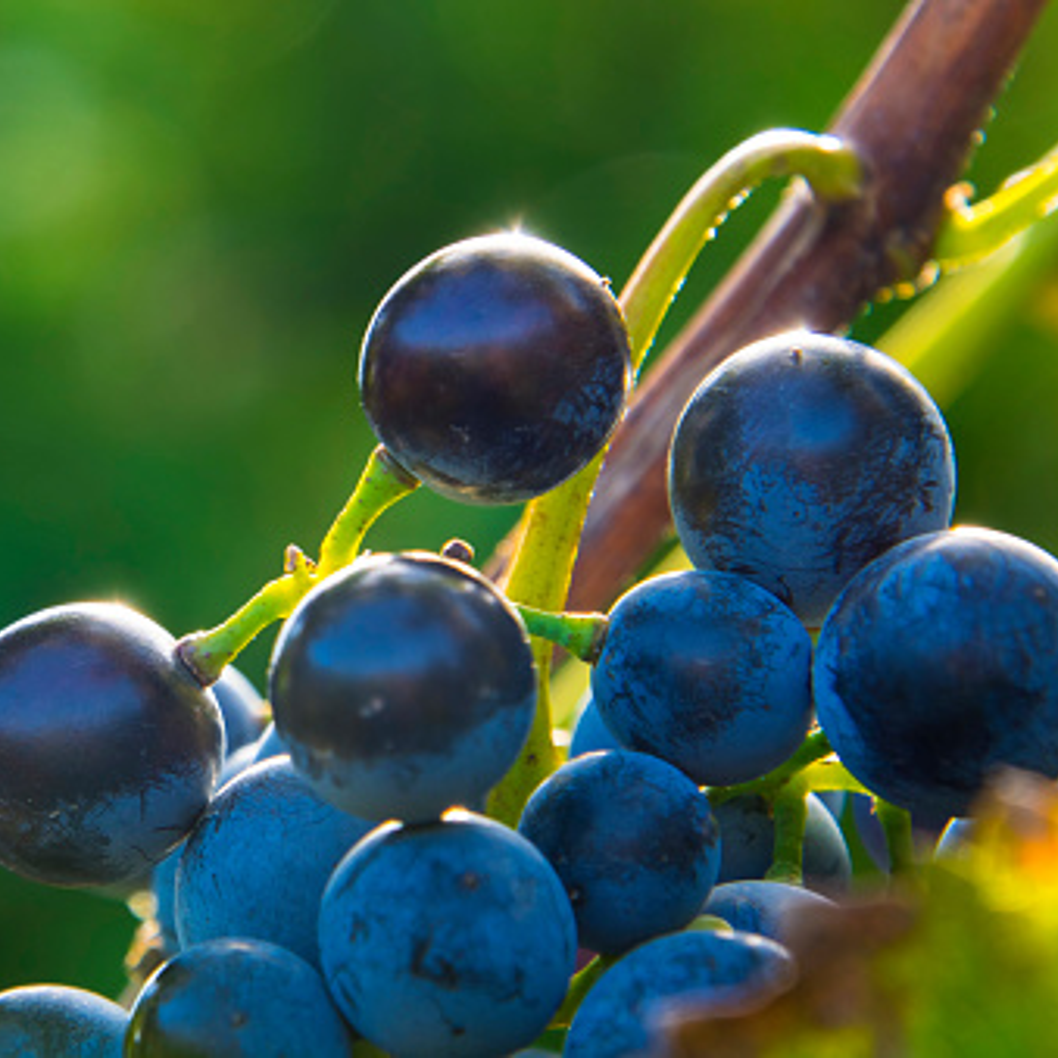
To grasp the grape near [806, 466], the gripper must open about 14 millimetres.
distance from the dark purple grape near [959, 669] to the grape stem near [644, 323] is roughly 26 millimetres
